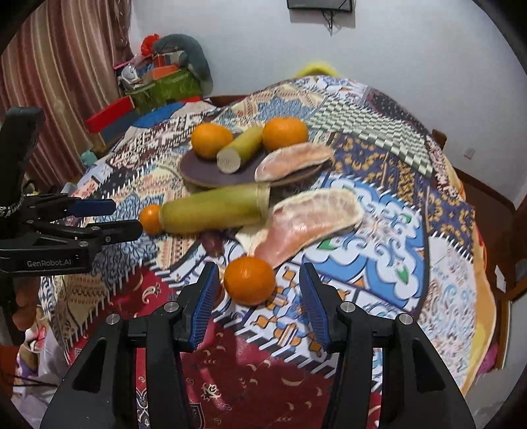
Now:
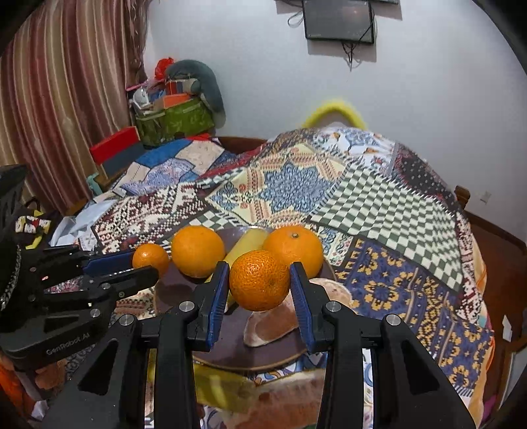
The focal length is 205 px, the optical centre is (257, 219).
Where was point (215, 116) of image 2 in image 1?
[203, 84]
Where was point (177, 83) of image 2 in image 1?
[164, 56]
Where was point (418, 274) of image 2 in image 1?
[389, 156]
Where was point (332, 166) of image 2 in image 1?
[312, 98]
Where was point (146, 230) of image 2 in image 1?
[163, 143]
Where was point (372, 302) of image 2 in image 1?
[351, 163]
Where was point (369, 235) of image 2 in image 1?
[344, 131]
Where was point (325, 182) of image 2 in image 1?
[307, 108]
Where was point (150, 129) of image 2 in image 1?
[140, 101]
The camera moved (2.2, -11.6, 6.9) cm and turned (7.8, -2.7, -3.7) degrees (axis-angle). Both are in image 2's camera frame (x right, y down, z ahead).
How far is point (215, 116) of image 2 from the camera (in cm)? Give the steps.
Match in image 1: (203, 84)
Lens distortion: too large to triangulate
Depth by eye ≈ 152.0 cm
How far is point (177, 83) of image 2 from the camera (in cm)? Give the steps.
Match in image 1: (164, 56)
Lens distortion: too large to triangulate
Depth by eye ≈ 121.4 cm
